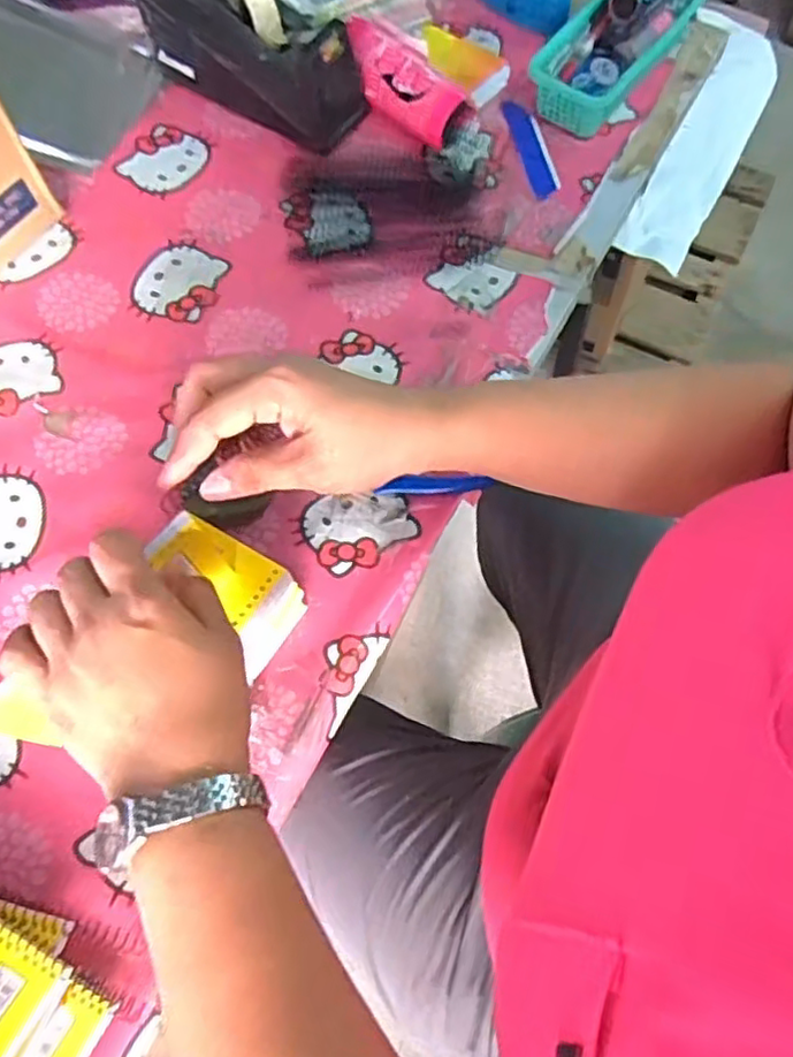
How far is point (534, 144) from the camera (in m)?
0.715
